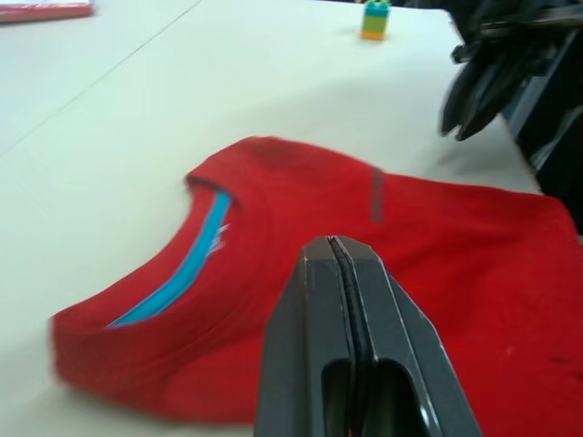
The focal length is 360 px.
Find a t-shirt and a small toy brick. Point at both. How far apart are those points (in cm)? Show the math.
T-shirt: at (165, 345), depth ≈ 14.1 cm
Small toy brick: at (369, 27), depth ≈ 46.0 cm
Offset across the image ≈ 33.2 cm
Depth offset = 46.0 − 14.1 = 31.9 cm
Distance = √(offset across the image² + depth offset²) = √(33.2² + 31.9²) = 46.0 cm
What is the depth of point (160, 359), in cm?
13.8
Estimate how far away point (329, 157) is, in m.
0.246
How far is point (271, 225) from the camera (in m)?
0.200
